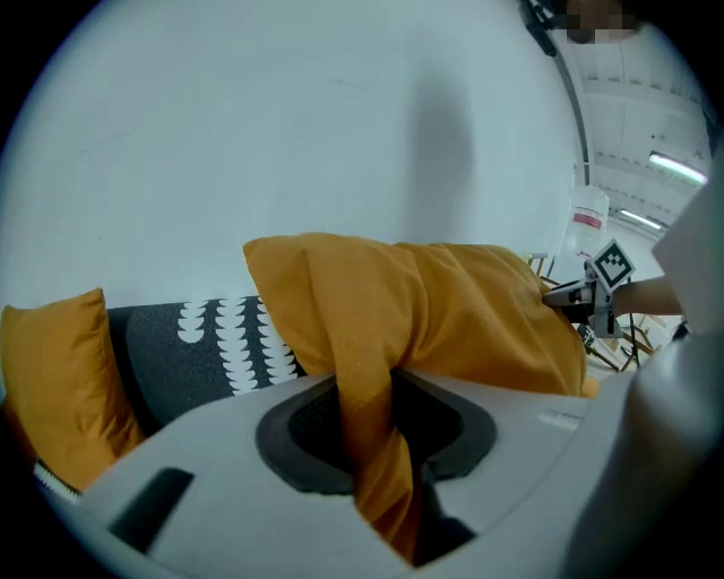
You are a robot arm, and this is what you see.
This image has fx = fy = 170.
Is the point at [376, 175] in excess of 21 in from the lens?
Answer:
No.
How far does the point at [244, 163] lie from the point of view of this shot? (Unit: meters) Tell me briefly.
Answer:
The z-distance from the camera to the point at [244, 163] is 0.175 m.
